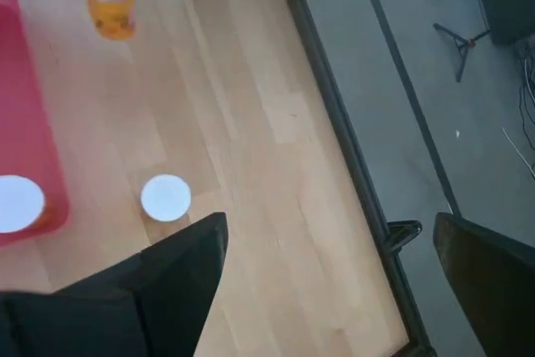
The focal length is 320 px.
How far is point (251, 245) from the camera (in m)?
0.403
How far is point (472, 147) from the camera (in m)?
2.010
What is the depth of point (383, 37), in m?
1.815
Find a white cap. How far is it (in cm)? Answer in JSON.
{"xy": [11, 198], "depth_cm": 25.0}
